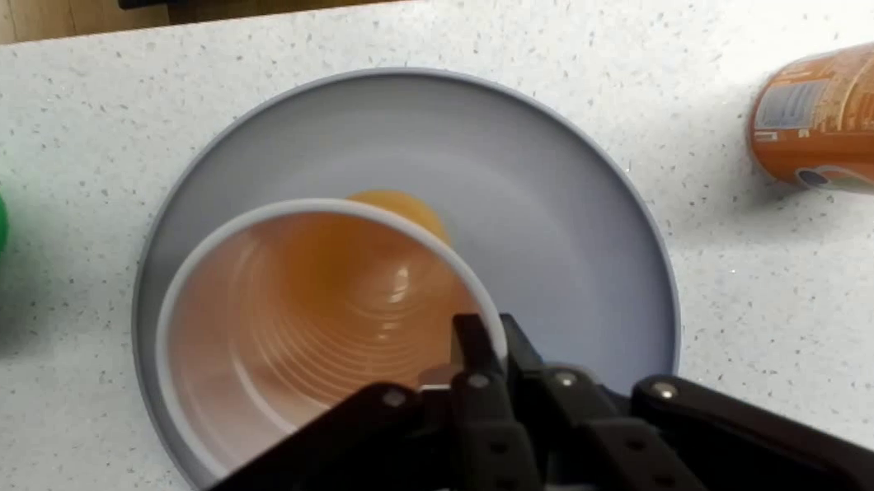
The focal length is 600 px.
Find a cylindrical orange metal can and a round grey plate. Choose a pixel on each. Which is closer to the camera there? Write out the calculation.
Cylindrical orange metal can: pixel (824, 124), depth ≈ 21.9 cm
Round grey plate: pixel (425, 133), depth ≈ 27.9 cm
Depths: 21.9 < 27.9
Answer: cylindrical orange metal can
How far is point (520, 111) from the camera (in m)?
0.267
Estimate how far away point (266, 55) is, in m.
0.281
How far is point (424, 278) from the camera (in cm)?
24.7
